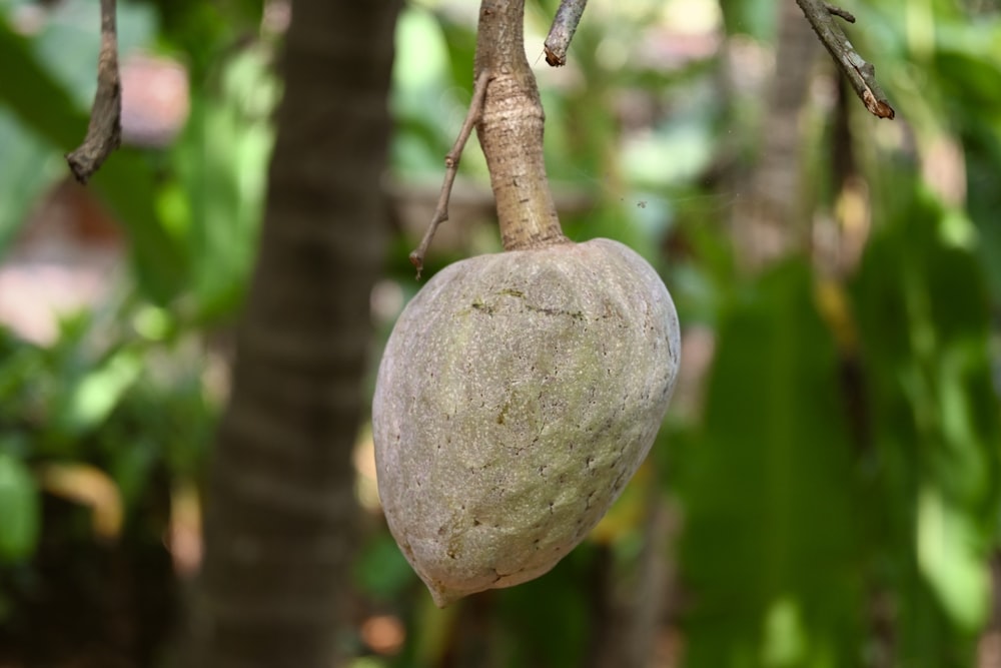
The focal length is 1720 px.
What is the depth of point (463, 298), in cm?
49.5
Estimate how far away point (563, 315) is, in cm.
48.4
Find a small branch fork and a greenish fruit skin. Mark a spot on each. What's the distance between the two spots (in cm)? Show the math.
Small branch fork: pixel (452, 168), depth ≈ 48.7 cm
Greenish fruit skin: pixel (520, 408), depth ≈ 47.6 cm
Difference in the image plane ≈ 7.0 cm
Depth difference = 48.7 − 47.6 = 1.1 cm
Straight-line distance = √(difference in the image plane² + depth difference²) = √(7.0² + 1.1²) = 7.1 cm
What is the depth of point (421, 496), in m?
0.492
